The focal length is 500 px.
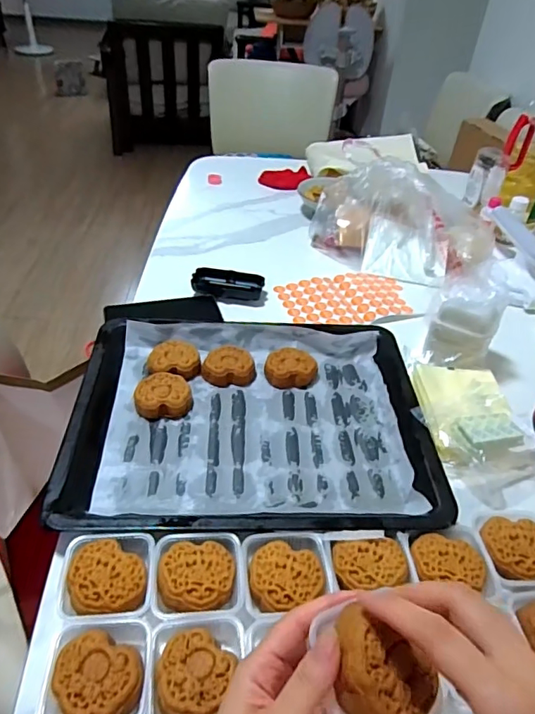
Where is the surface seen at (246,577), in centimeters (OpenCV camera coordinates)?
(-1.8, 19.1, 43.4)

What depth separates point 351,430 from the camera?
58.8 cm

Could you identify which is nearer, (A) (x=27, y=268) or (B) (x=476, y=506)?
(B) (x=476, y=506)

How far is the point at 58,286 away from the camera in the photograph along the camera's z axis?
207.0cm

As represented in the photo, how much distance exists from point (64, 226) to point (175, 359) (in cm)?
193.6

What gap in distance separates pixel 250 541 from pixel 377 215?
60.8cm

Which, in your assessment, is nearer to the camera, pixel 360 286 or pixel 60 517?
pixel 60 517

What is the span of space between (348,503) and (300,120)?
152.9cm

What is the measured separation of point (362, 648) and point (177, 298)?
22.72 inches

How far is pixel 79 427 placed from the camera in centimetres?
53.2

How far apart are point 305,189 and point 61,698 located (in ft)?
2.851

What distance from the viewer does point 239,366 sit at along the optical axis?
0.624 meters

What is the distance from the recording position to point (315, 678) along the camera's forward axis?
270 millimetres

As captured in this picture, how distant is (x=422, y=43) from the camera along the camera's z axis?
2.440 metres

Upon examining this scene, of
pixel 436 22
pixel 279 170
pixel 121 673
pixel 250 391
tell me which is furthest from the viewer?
pixel 436 22

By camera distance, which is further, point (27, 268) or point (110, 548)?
point (27, 268)

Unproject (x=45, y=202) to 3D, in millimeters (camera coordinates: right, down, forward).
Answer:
(-1114, -775, 2514)

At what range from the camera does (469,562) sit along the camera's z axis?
1.457 ft

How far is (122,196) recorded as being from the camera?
8.317ft

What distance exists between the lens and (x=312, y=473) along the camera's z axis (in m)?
0.540

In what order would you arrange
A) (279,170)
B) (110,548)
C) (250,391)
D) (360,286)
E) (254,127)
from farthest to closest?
(254,127)
(279,170)
(360,286)
(250,391)
(110,548)

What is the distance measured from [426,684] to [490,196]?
2.921 feet

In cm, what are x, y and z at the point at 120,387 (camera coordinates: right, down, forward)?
(-18.0, 3.7, 61.4)
